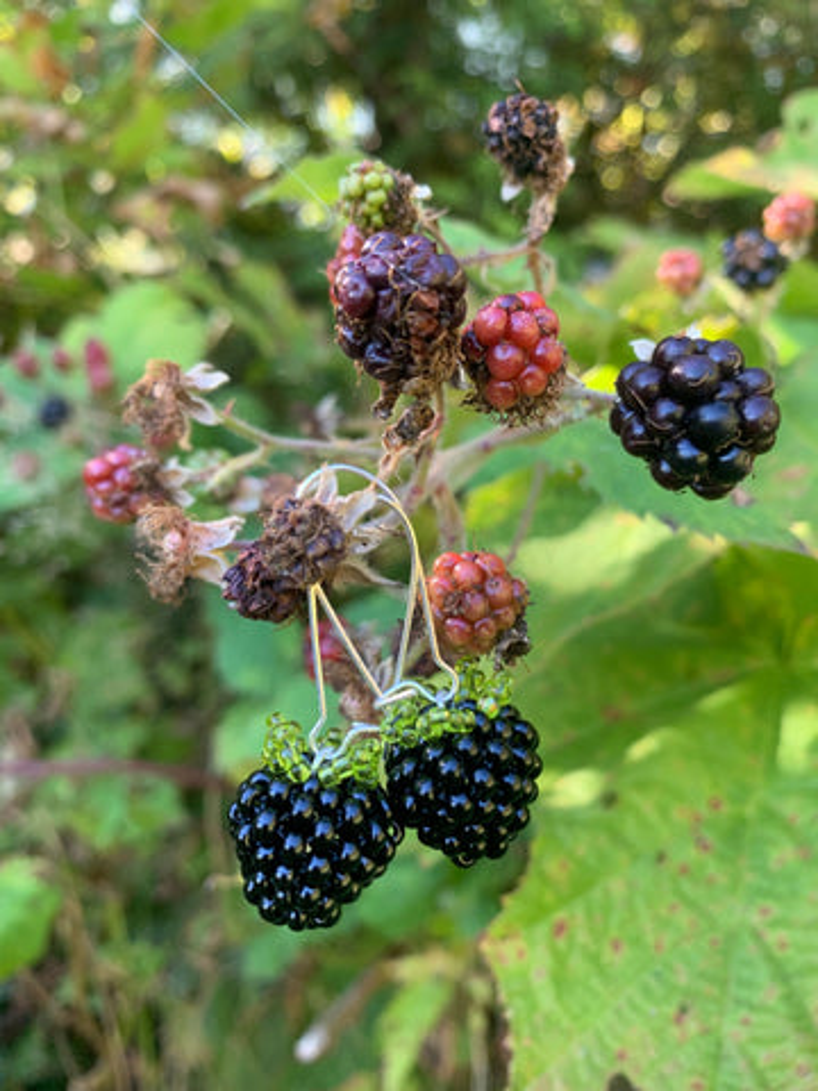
Q1. i need the depth for the dried flower head at (171, 401)
(in centimeters)
A1. 16.9 cm

Q2. what depth is the ripe black blackberry at (401, 314) at
(in centimeters)
A2. 12.9 cm

Q3. If I'm looking through this camera, how far away is point (664, 917), in centimeters?
A3. 19.2 cm

Q4. i need the depth for point (725, 453)
(in centimeters)
A4. 13.2 cm

Q5. Say the depth of the red berry at (514, 355). (in centimeters)
A5. 13.8 cm

